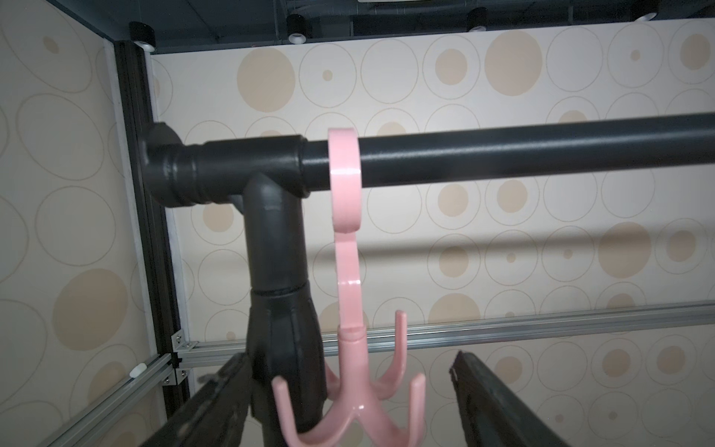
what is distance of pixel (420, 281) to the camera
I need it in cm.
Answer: The depth is 48.8 centimeters.
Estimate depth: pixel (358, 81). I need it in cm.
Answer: Approximately 44.9 centimeters.
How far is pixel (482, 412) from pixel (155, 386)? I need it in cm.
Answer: About 59.8 centimeters, straight-line.
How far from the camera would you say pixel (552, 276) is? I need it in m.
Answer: Depth: 0.492 meters.
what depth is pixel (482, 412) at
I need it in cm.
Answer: Estimated at 7.6 centimeters.
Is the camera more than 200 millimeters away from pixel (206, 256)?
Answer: yes
